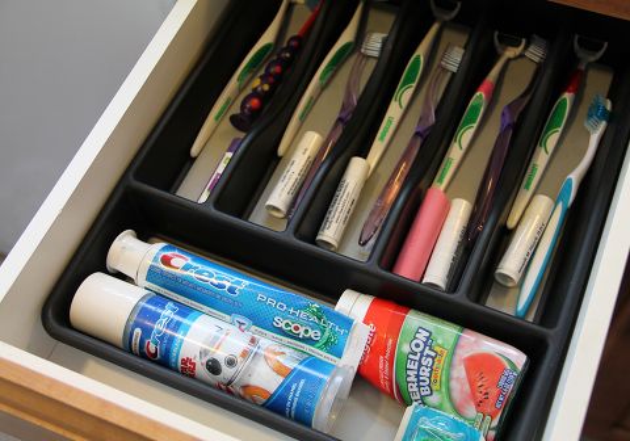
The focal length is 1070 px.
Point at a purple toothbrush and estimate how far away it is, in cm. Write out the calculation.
Pixel: (504, 141)
Edge pixels: (470, 240), (541, 38)
Apparent span = sqrt((541 - 470)^2 + (240 - 38)^2) = 214 px
Actual span ≈ 14.4 cm
Distance = focal length * actual span / apparent span = 1070 * 14.4 / 214 = 72.0 cm
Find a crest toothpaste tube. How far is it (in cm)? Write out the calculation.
Pixel: (211, 349)
Edge pixels: (75, 294), (343, 402)
Apparent span = sqrt((343 - 75)^2 + (402 - 294)^2) = 289 px
Actual span ≈ 17.3 cm
Distance = focal length * actual span / apparent span = 1070 * 17.3 / 289 = 64.1 cm
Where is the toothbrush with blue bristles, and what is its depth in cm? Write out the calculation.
Pixel: (563, 205)
Edge pixels: (519, 315), (605, 100)
Apparent span = sqrt((605 - 519)^2 + (315 - 100)^2) = 232 px
Actual span ≈ 14.9 cm
Distance = focal length * actual span / apparent span = 1070 * 14.9 / 232 = 68.7 cm
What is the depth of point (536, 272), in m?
0.679
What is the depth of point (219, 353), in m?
0.640
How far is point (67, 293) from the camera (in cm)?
67.0
